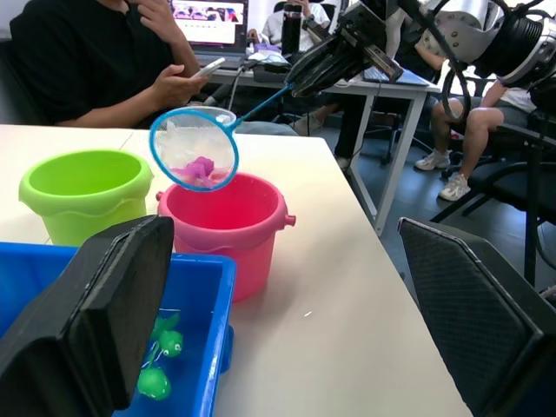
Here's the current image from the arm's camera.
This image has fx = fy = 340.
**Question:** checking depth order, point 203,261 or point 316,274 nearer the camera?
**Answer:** Point 203,261

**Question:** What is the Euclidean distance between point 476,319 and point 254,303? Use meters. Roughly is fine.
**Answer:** 0.29 m

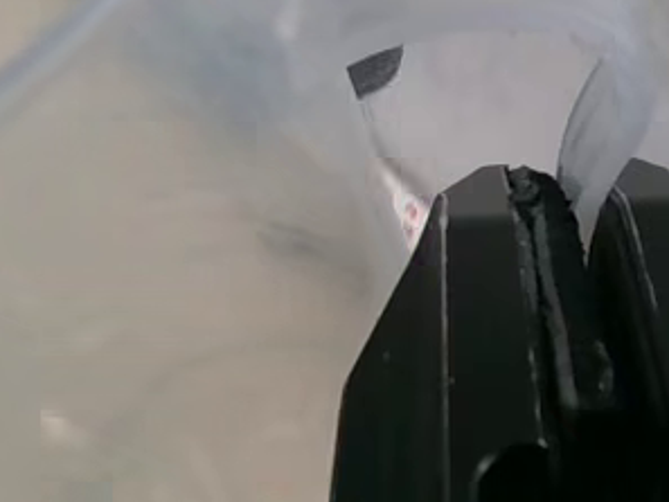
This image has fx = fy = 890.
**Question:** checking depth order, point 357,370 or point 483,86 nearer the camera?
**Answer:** Point 357,370

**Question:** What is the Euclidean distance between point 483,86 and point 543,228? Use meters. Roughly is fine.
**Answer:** 0.55 m

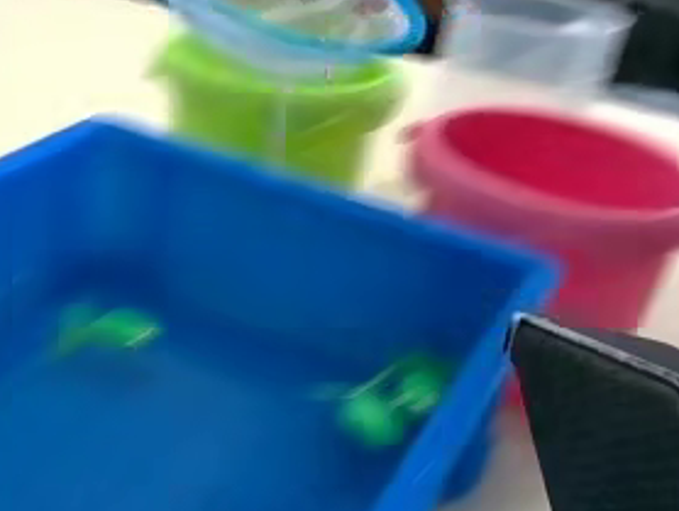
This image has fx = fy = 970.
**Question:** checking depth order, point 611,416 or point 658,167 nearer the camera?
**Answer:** Point 611,416

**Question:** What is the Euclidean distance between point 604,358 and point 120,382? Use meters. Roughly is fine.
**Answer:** 0.30 m

